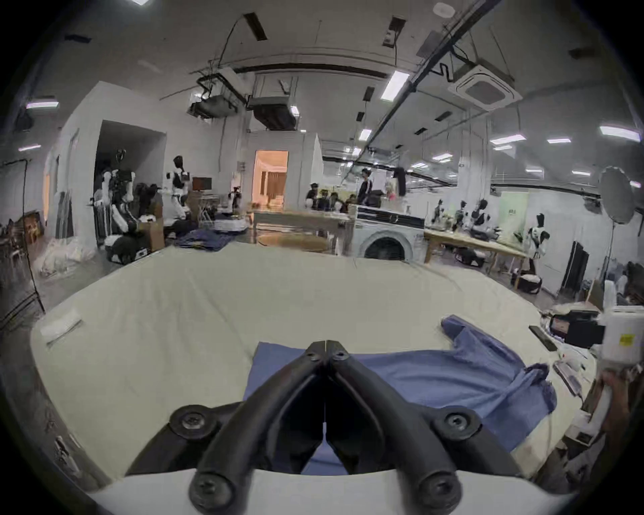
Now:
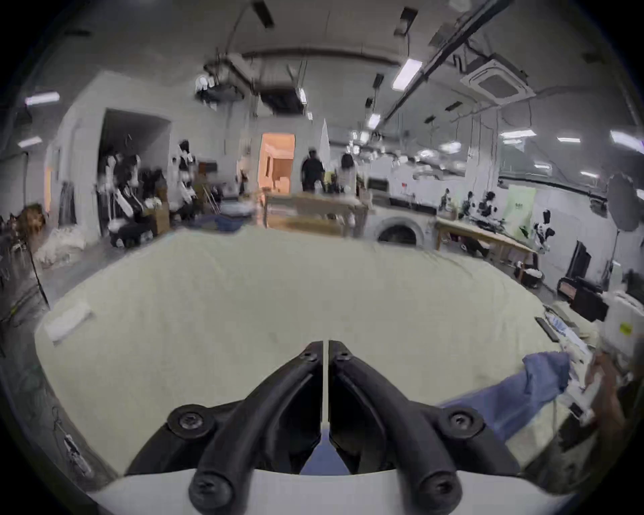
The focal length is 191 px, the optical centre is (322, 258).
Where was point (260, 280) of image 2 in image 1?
[233, 297]
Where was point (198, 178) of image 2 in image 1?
[193, 195]
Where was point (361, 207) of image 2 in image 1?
[349, 222]
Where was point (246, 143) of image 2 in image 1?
[240, 159]
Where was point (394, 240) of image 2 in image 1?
[383, 254]
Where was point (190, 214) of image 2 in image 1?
[184, 231]
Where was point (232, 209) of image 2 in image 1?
[226, 226]
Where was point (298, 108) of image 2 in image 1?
[290, 123]
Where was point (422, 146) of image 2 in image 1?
[414, 158]
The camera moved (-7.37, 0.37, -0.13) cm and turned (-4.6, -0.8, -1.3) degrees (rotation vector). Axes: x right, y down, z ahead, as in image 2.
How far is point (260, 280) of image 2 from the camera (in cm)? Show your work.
In image 1: (233, 297)
Lens distortion: too large to triangulate
Depth ≈ 49.9 cm
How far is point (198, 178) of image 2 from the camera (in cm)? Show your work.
In image 1: (193, 195)
Lens distortion: too large to triangulate
Depth ≈ 388.4 cm
